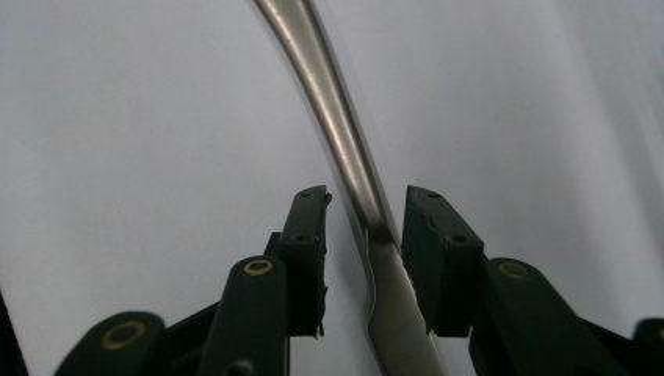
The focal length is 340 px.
**Work out how far the spot at pixel (x=198, y=151) is from the camera's viewpoint. [m]**
0.124

**So how far away from us is the spot at pixel (x=494, y=188) in this picture, in m?**
0.122

**distance camera the spot at pixel (x=609, y=306)
[m]**
0.120

**So is the spot at pixel (x=599, y=187) further from the camera than 0.08 m, would you say? (Y/N)**
Y

